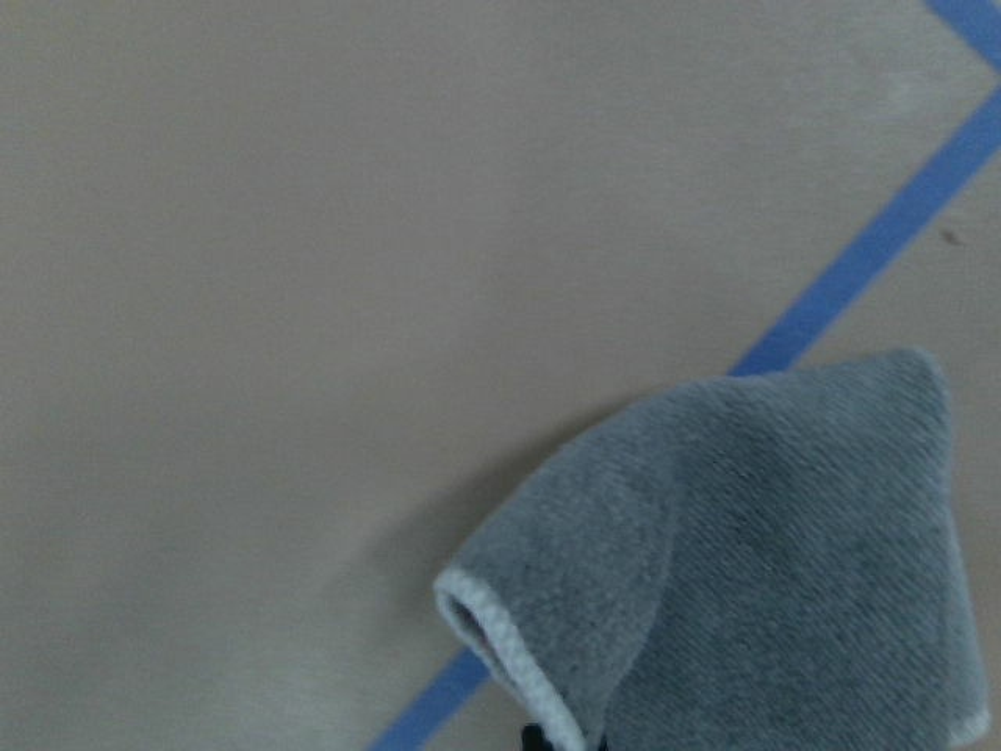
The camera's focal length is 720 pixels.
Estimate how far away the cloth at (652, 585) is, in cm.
16.8
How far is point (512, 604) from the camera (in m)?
0.144
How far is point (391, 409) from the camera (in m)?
0.182
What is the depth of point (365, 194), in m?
0.175
